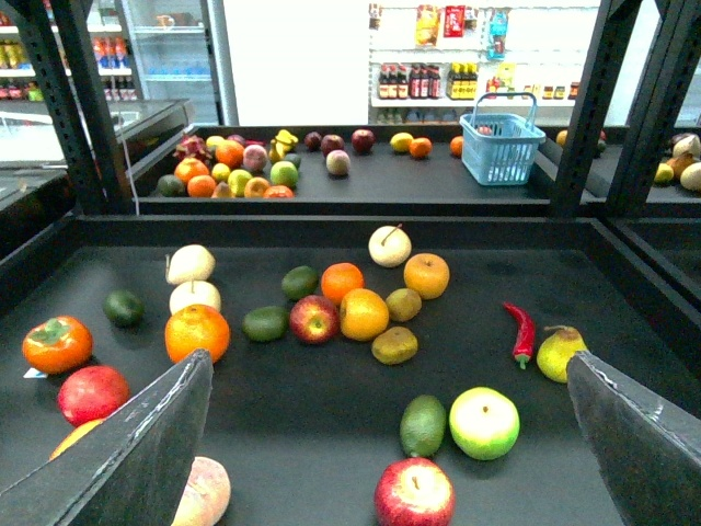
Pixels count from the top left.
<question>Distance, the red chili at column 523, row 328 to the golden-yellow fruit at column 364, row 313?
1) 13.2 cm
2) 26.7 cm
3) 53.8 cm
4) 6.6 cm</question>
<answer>2</answer>
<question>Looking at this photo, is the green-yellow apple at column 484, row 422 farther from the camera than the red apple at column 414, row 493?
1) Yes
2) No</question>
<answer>1</answer>
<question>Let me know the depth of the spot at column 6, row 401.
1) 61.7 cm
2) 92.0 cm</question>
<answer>1</answer>
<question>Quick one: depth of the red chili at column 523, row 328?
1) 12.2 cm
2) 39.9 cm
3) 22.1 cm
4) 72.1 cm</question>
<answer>4</answer>
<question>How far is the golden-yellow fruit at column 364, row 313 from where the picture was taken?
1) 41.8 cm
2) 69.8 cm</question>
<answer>2</answer>
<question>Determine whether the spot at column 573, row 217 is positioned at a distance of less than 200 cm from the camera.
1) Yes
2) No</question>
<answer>1</answer>
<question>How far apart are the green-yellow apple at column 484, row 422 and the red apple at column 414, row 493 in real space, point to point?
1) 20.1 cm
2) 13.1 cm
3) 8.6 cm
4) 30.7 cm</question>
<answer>2</answer>
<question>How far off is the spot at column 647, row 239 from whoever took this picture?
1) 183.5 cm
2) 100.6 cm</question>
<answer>2</answer>
